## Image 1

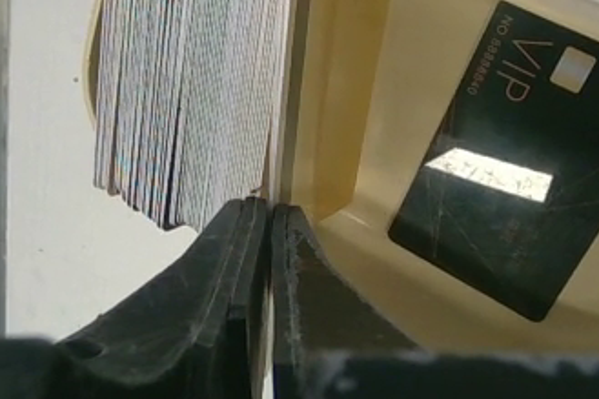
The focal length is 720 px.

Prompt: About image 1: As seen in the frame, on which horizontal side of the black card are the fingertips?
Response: left

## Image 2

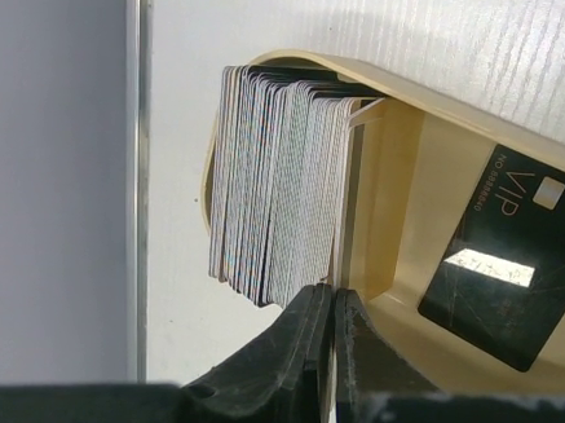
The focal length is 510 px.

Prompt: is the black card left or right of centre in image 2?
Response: right

